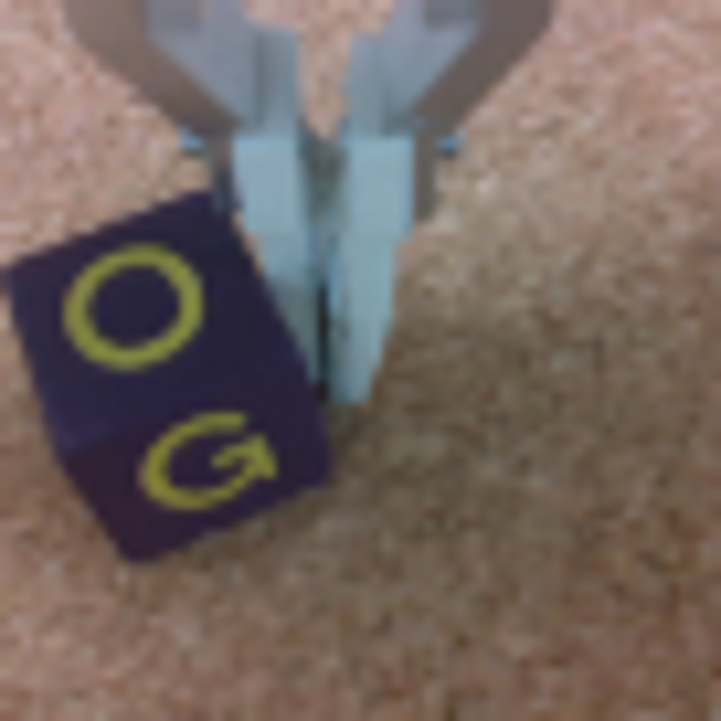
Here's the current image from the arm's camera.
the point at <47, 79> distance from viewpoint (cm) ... 23
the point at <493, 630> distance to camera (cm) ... 15
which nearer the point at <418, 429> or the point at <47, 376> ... point at <47, 376>
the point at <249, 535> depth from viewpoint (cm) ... 17
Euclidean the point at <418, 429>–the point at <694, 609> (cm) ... 5
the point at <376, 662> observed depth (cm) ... 15
